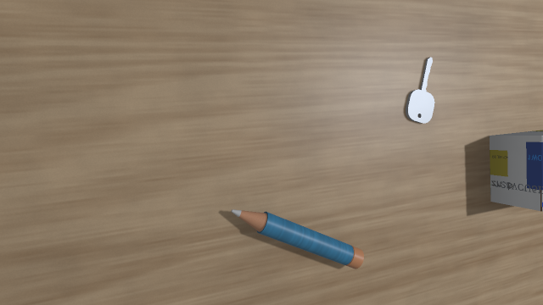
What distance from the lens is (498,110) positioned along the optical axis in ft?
1.131

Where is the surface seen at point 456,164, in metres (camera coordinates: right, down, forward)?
(0.174, 0.012, 0.329)

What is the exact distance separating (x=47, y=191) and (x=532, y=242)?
0.450 metres

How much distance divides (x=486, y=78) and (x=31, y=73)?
37.5 centimetres

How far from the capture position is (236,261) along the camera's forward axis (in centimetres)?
26.0

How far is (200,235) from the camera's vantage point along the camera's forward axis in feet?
0.819

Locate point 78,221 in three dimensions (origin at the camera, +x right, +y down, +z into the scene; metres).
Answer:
(-0.123, 0.044, 0.222)

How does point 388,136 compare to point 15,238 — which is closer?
point 15,238

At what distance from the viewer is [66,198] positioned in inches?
8.64

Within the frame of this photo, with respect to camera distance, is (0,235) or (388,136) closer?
(0,235)

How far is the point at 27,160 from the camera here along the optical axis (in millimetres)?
211

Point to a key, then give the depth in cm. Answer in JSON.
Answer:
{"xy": [421, 99], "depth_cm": 30.7}

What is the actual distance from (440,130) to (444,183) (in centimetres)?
5.0

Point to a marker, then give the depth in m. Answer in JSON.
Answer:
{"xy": [302, 237], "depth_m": 0.259}

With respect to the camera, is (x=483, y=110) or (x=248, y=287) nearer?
(x=248, y=287)

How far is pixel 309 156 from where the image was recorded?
0.276 meters

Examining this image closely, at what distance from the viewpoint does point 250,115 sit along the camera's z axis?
0.258m

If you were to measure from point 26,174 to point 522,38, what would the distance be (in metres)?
0.443

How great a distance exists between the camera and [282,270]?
27.3 cm
